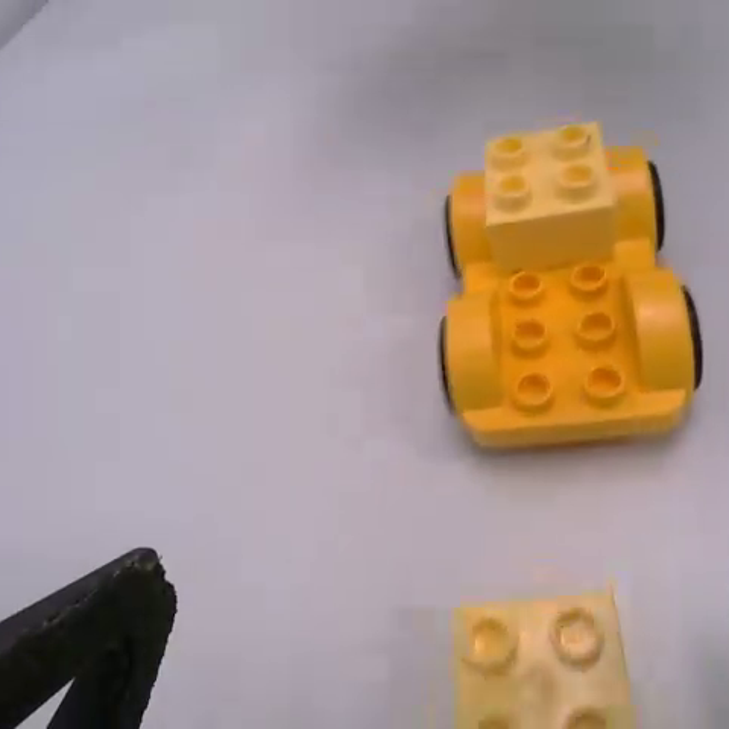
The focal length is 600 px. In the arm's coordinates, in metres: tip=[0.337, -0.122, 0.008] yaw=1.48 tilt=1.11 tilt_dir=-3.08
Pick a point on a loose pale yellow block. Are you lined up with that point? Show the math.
Loose pale yellow block: at (535, 669)
Going straight down, the gripper lands at: (487, 620)
Error right in the image ≈ 0.009 m
Error up in the image ≈ -0.009 m
Image right, in the arm's axes = (cos(yaw), sin(yaw)) = (cos(1.48), sin(1.48)) = (0.091, 0.996)
Image up, in the arm's axes = (-sin(yaw), cos(yaw)) = (-0.996, 0.091)
Move = error right · image right + error up · image up = 0.009 · (0.091, 0.996) + (-0.009) · (-0.996, 0.091) = (0.010, 0.008) m
Target = tip + move = (0.337, -0.122) + (0.010, 0.008) = (0.347, -0.114) m
Length of the move = √(0.010² + 0.008²) = 0.013 m
Lined up (within 0.02 m)? 0.013 < 0.02, so yes
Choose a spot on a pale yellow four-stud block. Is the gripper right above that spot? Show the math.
Pale yellow four-stud block: at (553, 227)
Going straight down, the gripper lands at: (487, 620)
Error right in the image ≈ 0.025 m
Error up in the image ≈ 0.088 m
Image right, in the arm's axes = (cos(yaw), sin(yaw)) = (cos(1.48), sin(1.48)) = (0.091, 0.996)
Image up, in the arm's axes = (-sin(yaw), cos(yaw)) = (-0.996, 0.091)
Move = error right · image right + error up · image up = 0.025 · (0.091, 0.996) + 0.088 · (-0.996, 0.091) = (-0.085, 0.033) m
Target = tip + move = (0.337, -0.122) + (-0.085, 0.033) = (0.252, -0.089) m
Length of the move = √((-0.085)² + 0.033²) = 0.091 m
Lined up (within 0.02 m)? 0.091 ≥ 0.02, so no
